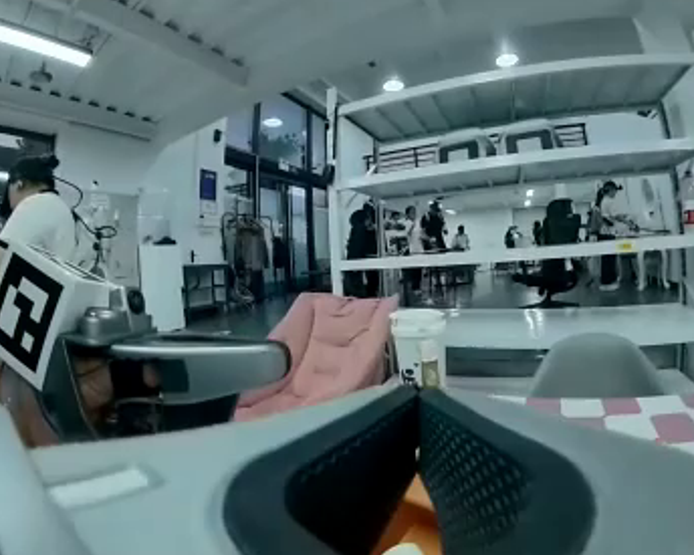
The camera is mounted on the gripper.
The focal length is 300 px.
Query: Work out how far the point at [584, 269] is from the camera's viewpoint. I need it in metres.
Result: Approx. 3.452 m.
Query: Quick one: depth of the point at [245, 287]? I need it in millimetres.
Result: Approx. 5186 mm.
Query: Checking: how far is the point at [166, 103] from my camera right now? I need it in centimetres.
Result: Approx. 319.8 cm.
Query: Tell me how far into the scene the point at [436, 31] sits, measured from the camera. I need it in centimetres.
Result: Approx. 174.5 cm.
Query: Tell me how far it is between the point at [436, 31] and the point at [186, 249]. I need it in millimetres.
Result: Approx. 4183 mm.
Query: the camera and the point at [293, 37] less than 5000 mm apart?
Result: Yes.
